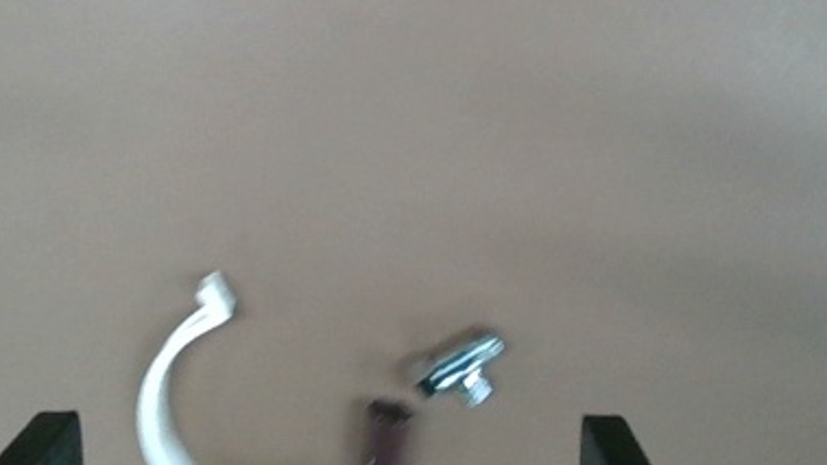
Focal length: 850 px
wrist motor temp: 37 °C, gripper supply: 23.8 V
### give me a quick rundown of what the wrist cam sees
A plain brownish-grey surface, mostly empty in the upper part. Near the bottom there's a curved white piece on the left, a small shiny metallic part near the middle, and a dark reddish-brown object cut off by the bottom edge. Two black gripper tips show at the bottom, and the image is a bit blurry.

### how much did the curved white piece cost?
can't tell from a photo

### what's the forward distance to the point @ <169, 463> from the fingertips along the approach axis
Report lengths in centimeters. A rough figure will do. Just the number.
37

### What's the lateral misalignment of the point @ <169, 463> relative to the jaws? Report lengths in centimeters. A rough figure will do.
left by 13

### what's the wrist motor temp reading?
37 °C

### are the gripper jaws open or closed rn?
The jaws are open, with a wide gap between them.

